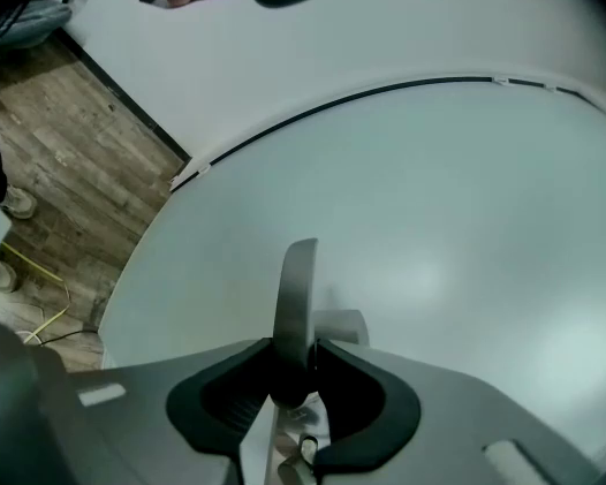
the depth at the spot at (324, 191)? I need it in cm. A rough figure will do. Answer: approximately 32 cm
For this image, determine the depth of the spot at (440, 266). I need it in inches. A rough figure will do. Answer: approximately 7 in
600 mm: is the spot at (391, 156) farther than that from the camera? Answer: no
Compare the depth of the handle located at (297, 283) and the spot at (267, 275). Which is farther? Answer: the spot at (267, 275)
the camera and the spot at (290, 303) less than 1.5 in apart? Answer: no
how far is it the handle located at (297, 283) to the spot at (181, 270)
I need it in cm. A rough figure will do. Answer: approximately 44 cm
